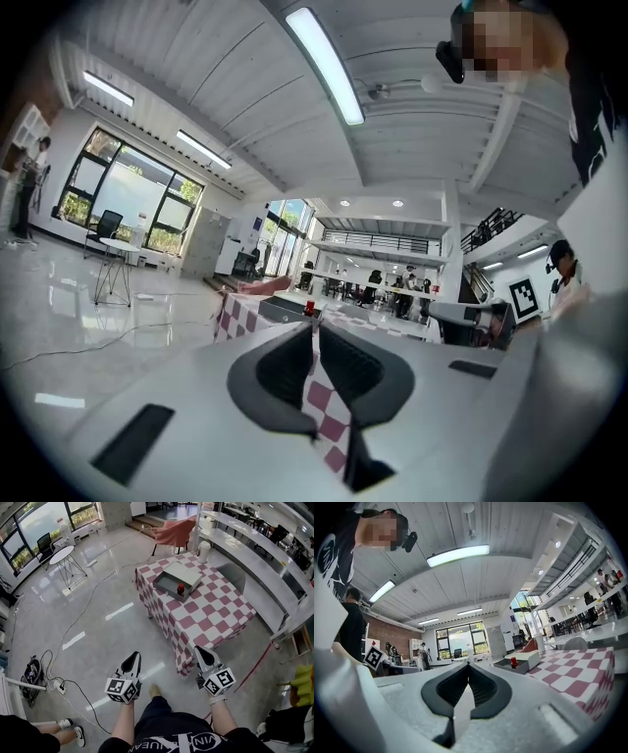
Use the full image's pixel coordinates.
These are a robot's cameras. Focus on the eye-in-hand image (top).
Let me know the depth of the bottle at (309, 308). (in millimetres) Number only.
547
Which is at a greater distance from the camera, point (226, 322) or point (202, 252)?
point (202, 252)
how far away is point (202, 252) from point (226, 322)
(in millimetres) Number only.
3706
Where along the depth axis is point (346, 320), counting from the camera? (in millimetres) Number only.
773
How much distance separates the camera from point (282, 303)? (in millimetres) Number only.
672
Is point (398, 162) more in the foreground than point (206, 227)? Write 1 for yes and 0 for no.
1
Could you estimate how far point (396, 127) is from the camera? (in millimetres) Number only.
1405
